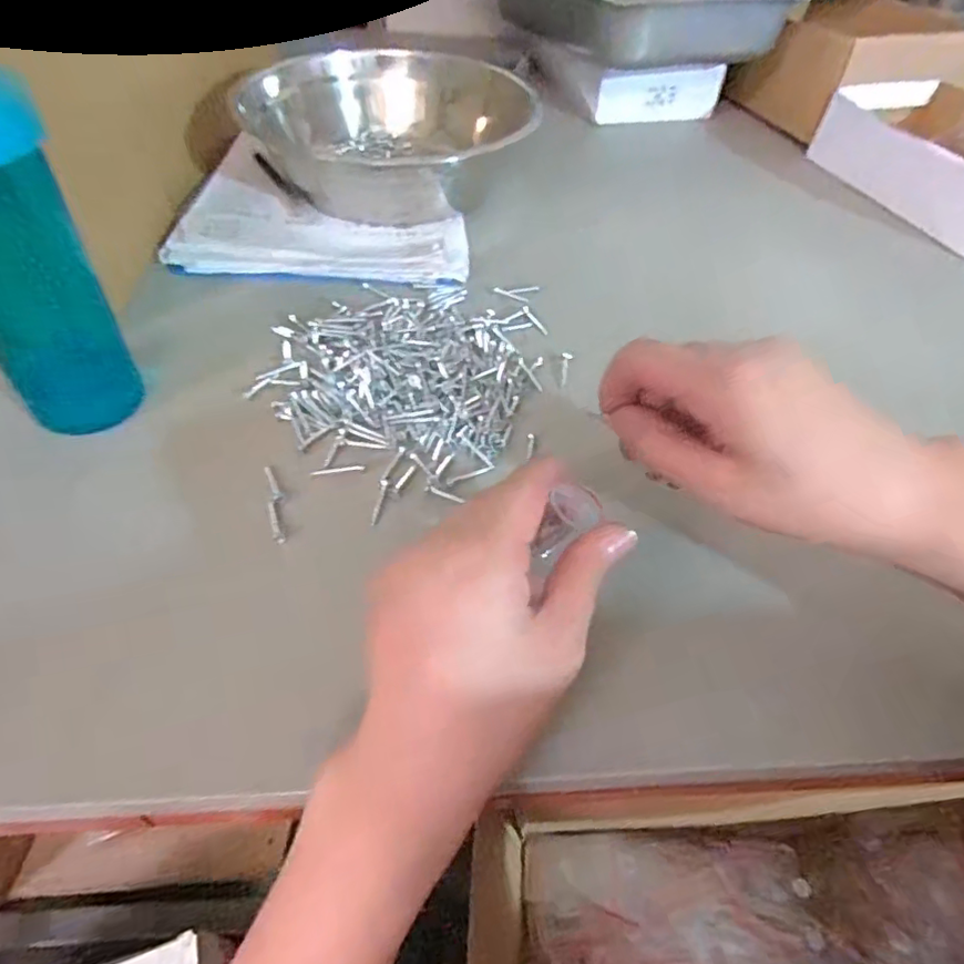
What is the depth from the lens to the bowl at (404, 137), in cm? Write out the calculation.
Edges: (237, 121), (540, 121)
Actual size across the line of sight ≈ 27.4 cm
Size in the image = 540 - 237 = 303 px
Focal length ≈ 620 px
Depth = focal length × actual size / size in the image = 620 × 27.4 / 303 = 56.1 cm
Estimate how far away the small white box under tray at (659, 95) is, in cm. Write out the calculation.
Edges: (597, 97), (721, 90)
Actual size across the line of sight ≈ 14.3 cm
Size in the image = √((721 - 597)² + (97 - 90)²) = 124 px
Depth = focal length × actual size / size in the image = 620 × 14.3 / 124 = 71.5 cm
